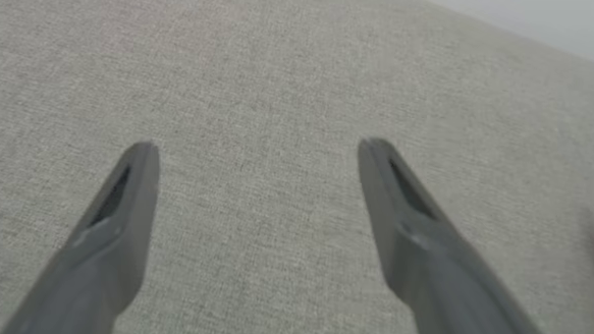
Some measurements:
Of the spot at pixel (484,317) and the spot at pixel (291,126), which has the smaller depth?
The spot at pixel (484,317)
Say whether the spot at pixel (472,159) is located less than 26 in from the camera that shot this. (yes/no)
Yes
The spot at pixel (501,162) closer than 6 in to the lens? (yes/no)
No
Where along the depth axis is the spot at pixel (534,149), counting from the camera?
12.3 in
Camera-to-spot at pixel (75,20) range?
11.0 in
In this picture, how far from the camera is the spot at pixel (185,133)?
9.5 in
